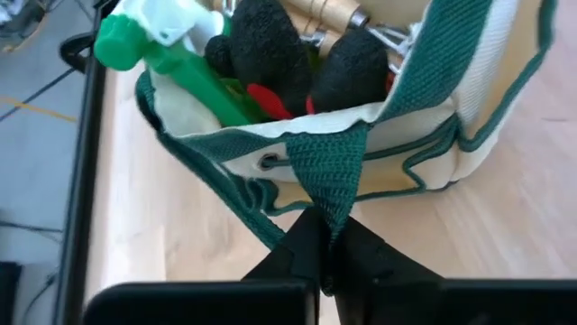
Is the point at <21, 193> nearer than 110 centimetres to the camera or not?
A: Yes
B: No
B
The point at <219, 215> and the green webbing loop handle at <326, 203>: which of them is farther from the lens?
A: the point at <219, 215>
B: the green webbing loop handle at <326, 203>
A
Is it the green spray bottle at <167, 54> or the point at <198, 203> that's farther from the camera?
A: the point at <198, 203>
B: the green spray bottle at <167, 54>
A
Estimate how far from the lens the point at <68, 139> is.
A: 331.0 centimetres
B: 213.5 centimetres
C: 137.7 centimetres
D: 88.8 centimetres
B
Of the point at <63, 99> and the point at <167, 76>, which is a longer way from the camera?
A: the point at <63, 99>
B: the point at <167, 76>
A
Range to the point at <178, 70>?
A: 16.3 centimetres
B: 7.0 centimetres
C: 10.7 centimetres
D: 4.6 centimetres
C
